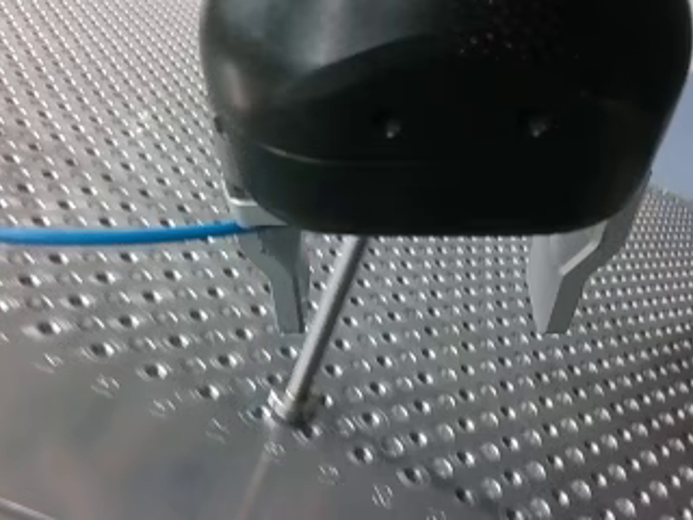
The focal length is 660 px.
> Checking: how far is pixel (5,419) from my camera right now in m? Number only.
0.199
> What is the depth value of pixel (14,128) in m? Number only.
0.355
> For this photo, is pixel (291,373) or pixel (113,495) closer to the camera?
pixel (113,495)
> is pixel (412,382) nearer to camera compared to pixel (670,388)
Yes
